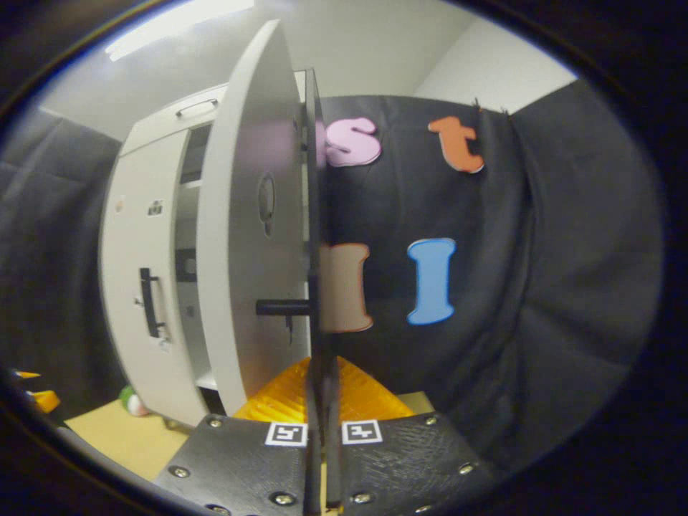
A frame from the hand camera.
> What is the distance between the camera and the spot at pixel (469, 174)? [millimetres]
671 millimetres
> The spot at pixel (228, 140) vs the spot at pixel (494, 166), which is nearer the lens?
the spot at pixel (228, 140)
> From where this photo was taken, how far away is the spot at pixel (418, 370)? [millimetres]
743 millimetres
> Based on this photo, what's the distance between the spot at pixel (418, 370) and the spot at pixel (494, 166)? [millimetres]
901 millimetres
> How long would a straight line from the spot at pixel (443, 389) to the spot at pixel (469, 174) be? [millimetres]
952 millimetres
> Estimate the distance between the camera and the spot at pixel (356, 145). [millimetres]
705 millimetres
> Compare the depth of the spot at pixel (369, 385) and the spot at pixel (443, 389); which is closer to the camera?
the spot at pixel (369, 385)
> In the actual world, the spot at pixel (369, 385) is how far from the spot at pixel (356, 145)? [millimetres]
794 millimetres
